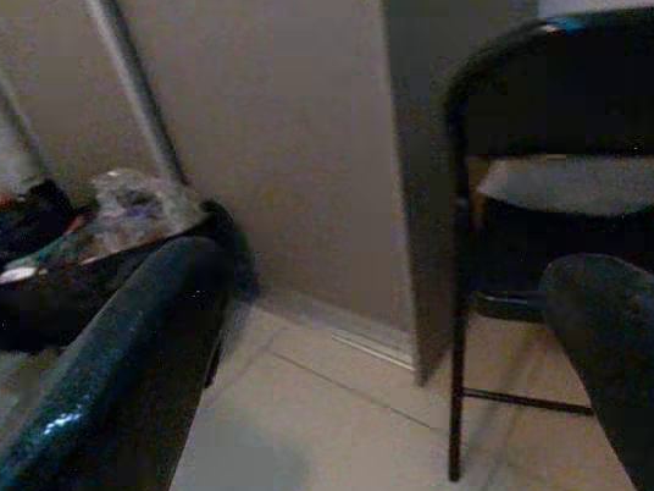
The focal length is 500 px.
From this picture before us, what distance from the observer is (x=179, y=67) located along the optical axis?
916 millimetres

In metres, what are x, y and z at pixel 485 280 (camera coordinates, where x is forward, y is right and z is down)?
(0.655, 0.212, 0.046)

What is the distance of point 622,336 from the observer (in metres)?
0.073

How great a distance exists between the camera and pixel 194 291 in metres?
0.082

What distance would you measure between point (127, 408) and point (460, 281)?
2.140ft

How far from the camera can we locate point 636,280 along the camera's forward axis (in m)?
0.079

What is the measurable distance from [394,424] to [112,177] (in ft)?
2.509

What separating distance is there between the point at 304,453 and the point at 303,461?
1.4 centimetres

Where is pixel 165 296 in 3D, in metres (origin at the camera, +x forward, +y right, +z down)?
(0.076, -0.024, 0.008)

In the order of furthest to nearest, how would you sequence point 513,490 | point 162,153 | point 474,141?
point 162,153
point 513,490
point 474,141

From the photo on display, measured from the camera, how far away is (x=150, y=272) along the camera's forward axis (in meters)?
0.081

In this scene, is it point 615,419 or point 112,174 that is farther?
point 112,174

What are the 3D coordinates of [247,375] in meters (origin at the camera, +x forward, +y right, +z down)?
(1.106, -0.174, 0.284)

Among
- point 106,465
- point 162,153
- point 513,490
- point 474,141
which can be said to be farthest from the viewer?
point 162,153

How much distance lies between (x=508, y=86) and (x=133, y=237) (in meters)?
0.785

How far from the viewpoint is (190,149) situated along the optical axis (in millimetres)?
1068

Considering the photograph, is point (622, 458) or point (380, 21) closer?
point (622, 458)

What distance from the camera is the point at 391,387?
99.9 cm

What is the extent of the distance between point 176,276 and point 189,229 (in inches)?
38.43

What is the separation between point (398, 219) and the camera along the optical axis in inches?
30.21

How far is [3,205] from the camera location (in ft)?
4.259

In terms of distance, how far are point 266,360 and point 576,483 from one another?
0.651 m

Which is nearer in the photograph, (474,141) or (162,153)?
(474,141)
